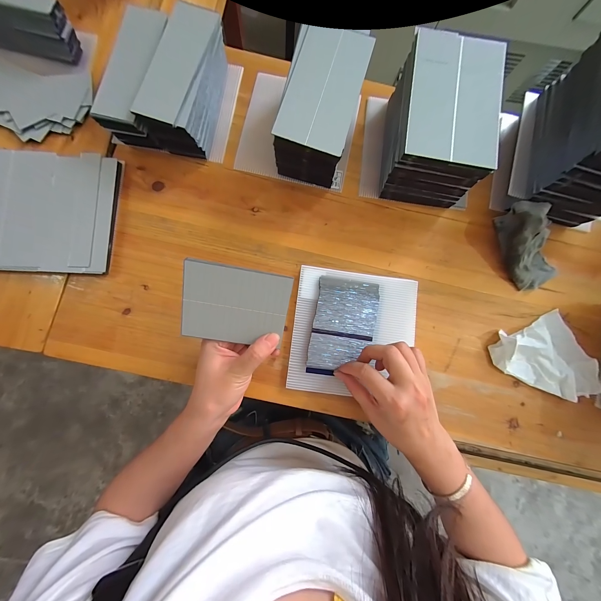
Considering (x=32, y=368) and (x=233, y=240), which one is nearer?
(x=233, y=240)

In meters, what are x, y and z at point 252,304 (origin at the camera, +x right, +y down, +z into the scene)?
(-0.048, 0.004, 0.251)

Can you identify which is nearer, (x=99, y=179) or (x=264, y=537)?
(x=264, y=537)

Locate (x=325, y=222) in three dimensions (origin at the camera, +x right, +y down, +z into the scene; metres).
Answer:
(0.035, -0.112, 0.360)

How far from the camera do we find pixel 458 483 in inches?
10.72

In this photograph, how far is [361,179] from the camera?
1.214ft

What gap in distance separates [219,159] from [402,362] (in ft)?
1.177

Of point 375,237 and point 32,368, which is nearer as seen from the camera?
point 375,237

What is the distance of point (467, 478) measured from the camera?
0.276m

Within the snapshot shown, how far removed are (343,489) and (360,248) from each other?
0.940 feet

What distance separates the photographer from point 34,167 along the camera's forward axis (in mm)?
327

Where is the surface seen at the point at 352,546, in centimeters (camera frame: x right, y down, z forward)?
(4.4, 20.9, 21.4)

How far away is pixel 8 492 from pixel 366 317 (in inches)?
60.99

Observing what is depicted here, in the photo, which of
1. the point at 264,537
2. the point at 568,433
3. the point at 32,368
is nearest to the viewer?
the point at 264,537

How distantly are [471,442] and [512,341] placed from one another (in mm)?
141

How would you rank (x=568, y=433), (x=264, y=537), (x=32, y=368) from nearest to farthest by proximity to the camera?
(x=264, y=537)
(x=568, y=433)
(x=32, y=368)

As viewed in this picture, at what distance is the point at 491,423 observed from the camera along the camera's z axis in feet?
1.094

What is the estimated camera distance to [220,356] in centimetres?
26.2

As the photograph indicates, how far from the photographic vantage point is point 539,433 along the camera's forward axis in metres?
0.332

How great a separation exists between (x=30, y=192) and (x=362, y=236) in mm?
437

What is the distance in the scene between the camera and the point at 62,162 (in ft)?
1.092

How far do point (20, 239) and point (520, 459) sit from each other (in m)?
0.780

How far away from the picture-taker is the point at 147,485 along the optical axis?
287mm
